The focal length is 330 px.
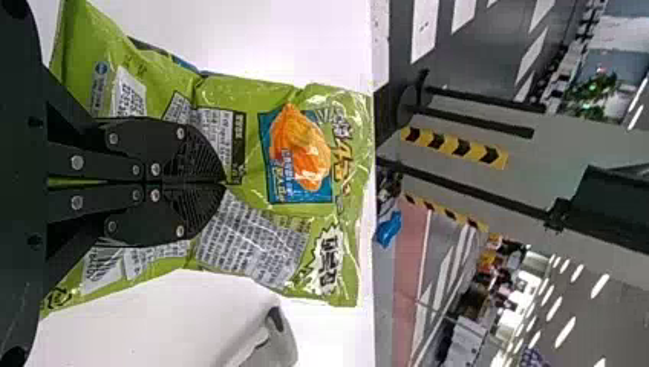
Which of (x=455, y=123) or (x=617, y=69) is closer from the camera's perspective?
(x=455, y=123)

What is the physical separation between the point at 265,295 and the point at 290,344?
0.087 metres

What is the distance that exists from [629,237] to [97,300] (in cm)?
170.0

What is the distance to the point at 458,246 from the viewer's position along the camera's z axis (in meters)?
6.972

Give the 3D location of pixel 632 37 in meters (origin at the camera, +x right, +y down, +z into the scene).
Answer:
(9.729, -4.576, 10.423)

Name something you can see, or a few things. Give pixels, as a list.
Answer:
- snack bag (345, 253)

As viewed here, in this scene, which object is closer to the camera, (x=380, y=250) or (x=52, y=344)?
(x=52, y=344)

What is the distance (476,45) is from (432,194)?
1.898 meters

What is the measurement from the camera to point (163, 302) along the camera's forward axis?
39.0 cm

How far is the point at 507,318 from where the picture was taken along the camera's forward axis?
30.216ft

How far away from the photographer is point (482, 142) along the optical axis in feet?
7.736

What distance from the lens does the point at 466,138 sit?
241.5cm

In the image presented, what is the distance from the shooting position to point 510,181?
2.260 m

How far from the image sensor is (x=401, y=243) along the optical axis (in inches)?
147.05

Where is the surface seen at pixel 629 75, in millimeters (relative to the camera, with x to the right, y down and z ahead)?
(9951, -3476, 10743)

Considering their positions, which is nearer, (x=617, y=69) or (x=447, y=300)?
(x=447, y=300)

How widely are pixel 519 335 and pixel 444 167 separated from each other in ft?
29.205

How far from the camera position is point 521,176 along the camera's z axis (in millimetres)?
2200
